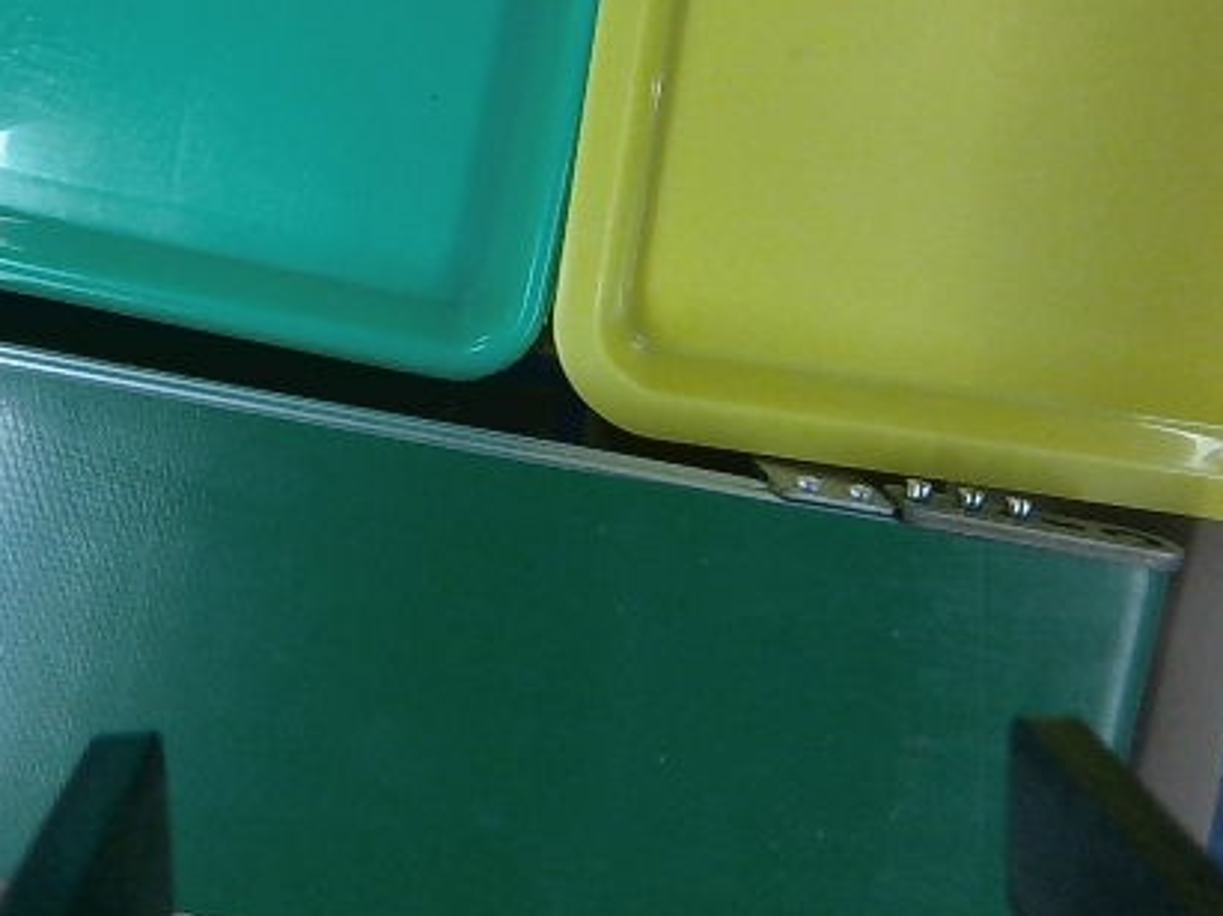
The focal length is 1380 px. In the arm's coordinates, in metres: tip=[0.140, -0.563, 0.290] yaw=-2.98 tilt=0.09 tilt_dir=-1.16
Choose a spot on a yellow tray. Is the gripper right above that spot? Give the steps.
Yellow tray: pixel (1001, 156)
Where the gripper would land: (541, 447)
Error right in the picture ~ 0.148 m
Error up in the picture ~ 0.080 m
Picture right, in the arm's axes = (cos(yaw), sin(yaw)) = (cos(-2.98), sin(-2.98)) = (-0.987, -0.161)
Picture up, in the arm's axes = (-sin(yaw), cos(yaw)) = (0.161, -0.987)
Move = error right * picture right + error up * picture up = 0.148 * (-0.987, -0.161) + 0.080 * (0.161, -0.987) = (-0.133, -0.103) m
New position = tip + move = (0.140, -0.563) + (-0.133, -0.103) = (0.007, -0.666) m
Length of the move = sqrt((-0.133)**2 + (-0.103)**2) = 0.168 m
Lined up (within 0.02 m)? 0.168 >= 0.02, so no
